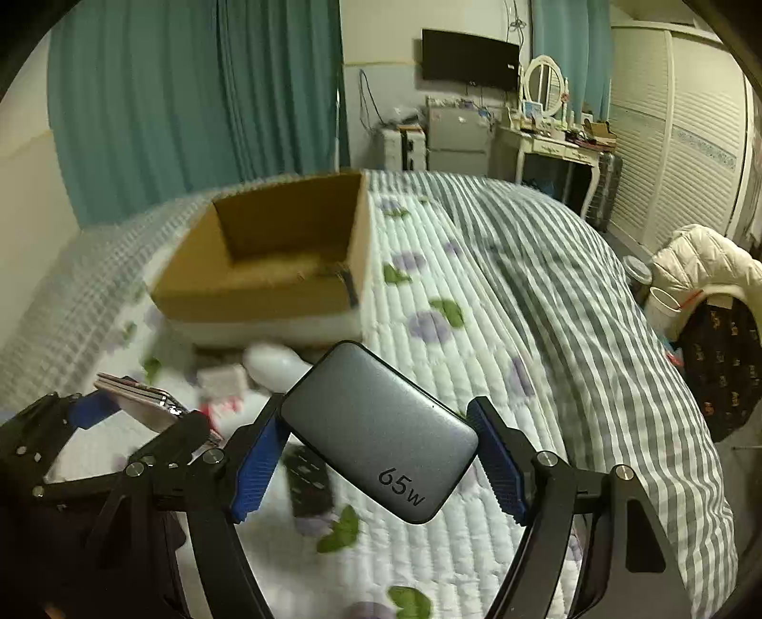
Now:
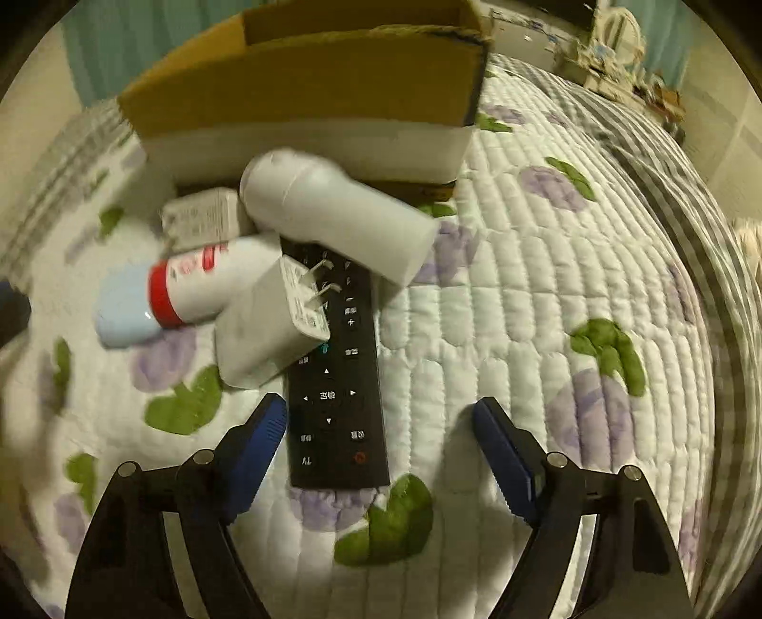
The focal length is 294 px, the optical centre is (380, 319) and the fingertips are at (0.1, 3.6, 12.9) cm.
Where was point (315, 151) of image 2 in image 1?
[277, 337]
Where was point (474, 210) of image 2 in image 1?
[377, 354]
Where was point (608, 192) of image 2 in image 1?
[477, 313]
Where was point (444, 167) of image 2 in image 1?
[346, 333]
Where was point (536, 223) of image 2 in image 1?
[412, 360]
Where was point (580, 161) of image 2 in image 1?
[461, 289]
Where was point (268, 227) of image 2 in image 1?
[262, 385]
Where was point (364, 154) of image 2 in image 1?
[302, 333]
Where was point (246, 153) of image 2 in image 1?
[237, 336]
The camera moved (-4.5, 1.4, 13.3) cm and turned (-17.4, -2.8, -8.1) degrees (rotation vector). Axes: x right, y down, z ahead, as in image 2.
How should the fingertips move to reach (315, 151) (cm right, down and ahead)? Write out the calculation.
Match in image 1: (277, 337)
Lens distortion: too large to triangulate
Depth by eye: about 13.5 cm
Right of the camera: about -3.5 cm
Down from the camera: about -8.9 cm
Offset = (right, down, depth) - fingertips = (-3.5, -8.9, 13.5) - (0.1, 3.6, 12.9) = (-3.6, -12.5, 0.6) cm
Would closing now pinch that exact spot? no
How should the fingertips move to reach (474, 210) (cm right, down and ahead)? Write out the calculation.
Match in image 1: (377, 354)
Lens distortion: too large to triangulate
Depth by eye: about 15.7 cm
Right of the camera: about 5.4 cm
Down from the camera: about -6.3 cm
Offset = (right, down, depth) - fingertips = (5.4, -6.3, 15.7) - (0.1, 3.6, 12.9) = (5.3, -9.9, 2.8) cm
Would closing now pinch that exact spot? no
